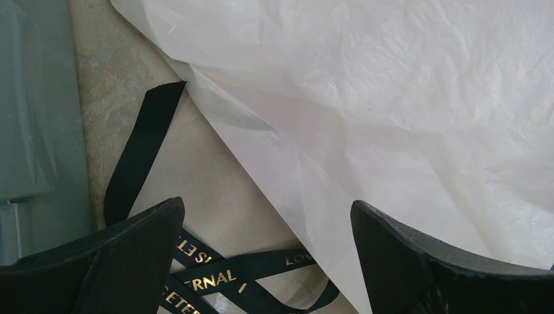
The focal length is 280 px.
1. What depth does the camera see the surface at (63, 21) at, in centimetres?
I'd say 20.8 centimetres.
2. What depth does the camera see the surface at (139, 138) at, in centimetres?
I'd say 23.3 centimetres.
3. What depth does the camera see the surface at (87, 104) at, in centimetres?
I'd say 22.9 centimetres.
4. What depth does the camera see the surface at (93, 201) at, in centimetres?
I'd say 22.7 centimetres.
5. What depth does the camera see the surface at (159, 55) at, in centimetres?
I'd say 24.1 centimetres.
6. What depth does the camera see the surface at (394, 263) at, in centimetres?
I'd say 9.3 centimetres.
